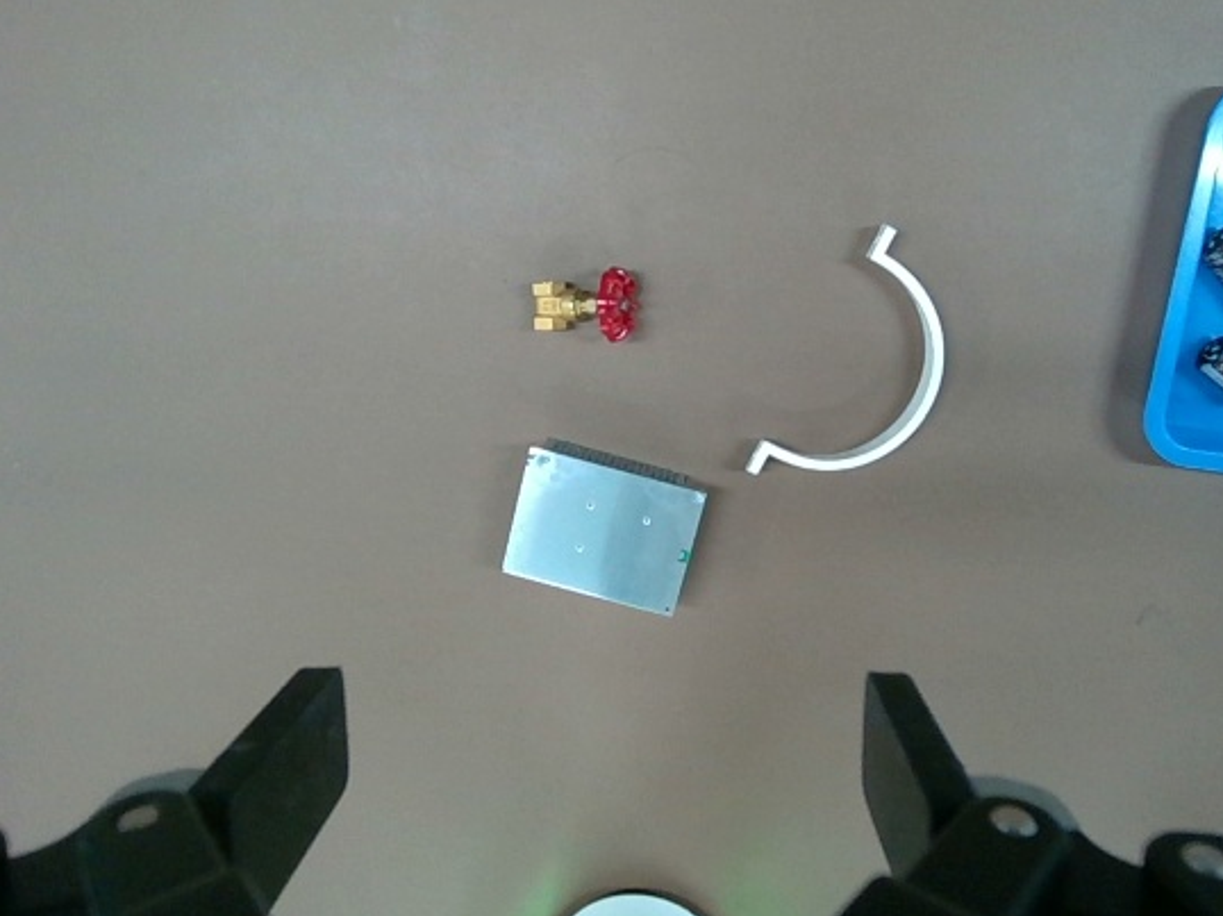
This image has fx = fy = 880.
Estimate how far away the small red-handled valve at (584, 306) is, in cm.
62.1
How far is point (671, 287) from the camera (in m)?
0.638
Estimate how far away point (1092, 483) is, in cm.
64.4
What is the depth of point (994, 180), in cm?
61.2
